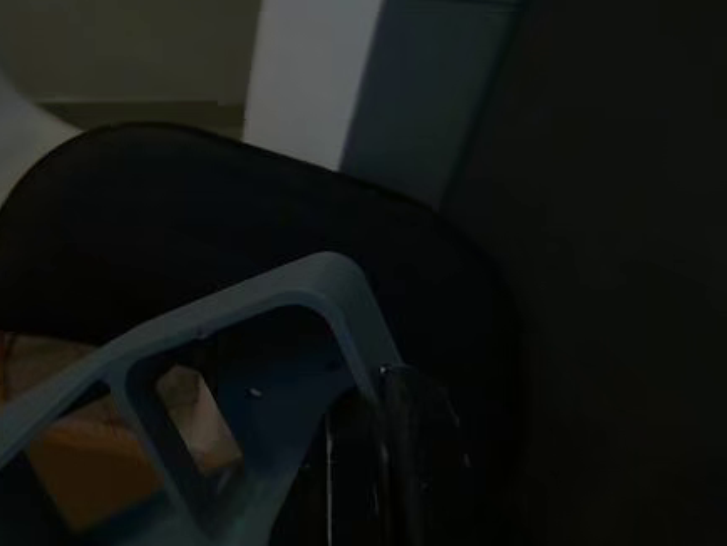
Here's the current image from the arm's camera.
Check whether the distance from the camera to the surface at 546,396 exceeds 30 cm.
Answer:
yes
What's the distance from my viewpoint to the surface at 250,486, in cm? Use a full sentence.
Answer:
In camera coordinates, the surface at 250,486 has a depth of 12.5 cm.
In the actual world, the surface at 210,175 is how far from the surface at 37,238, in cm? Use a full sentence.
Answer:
In the real scene, the surface at 210,175 and the surface at 37,238 are separated by 13.9 cm, point to point.
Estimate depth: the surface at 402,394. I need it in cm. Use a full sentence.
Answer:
The camera sees the surface at 402,394 at a depth of 9.1 cm.
